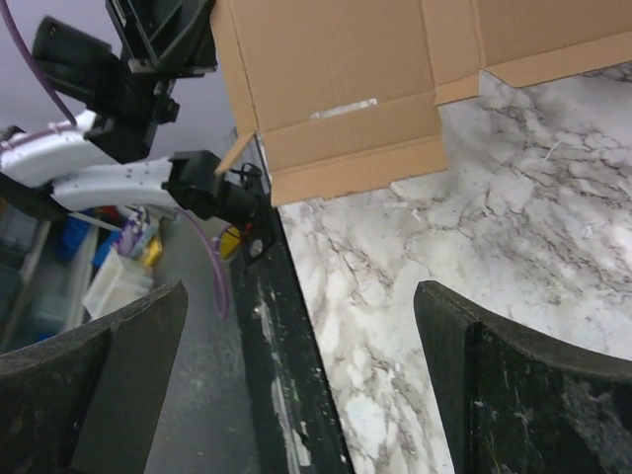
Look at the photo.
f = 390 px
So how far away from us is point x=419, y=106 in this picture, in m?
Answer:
~0.260 m
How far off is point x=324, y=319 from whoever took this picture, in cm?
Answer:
~45.0 cm
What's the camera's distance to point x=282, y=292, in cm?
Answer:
~52.6 cm
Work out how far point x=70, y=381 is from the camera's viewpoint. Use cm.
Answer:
~7.7 cm
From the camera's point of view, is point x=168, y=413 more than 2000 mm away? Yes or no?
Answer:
no
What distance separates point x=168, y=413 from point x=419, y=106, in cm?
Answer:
~61.5 cm
